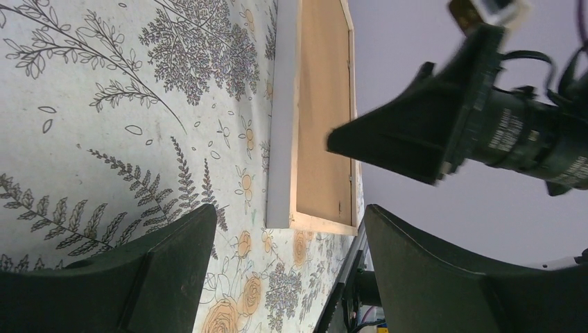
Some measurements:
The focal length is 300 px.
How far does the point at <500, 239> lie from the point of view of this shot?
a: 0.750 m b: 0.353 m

a: 0.750 m

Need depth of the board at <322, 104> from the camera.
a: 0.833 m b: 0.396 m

b: 0.396 m

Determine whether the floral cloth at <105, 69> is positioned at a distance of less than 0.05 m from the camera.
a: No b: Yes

a: No

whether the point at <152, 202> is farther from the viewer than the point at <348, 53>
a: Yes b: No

b: No

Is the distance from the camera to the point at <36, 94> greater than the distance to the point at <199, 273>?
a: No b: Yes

a: No

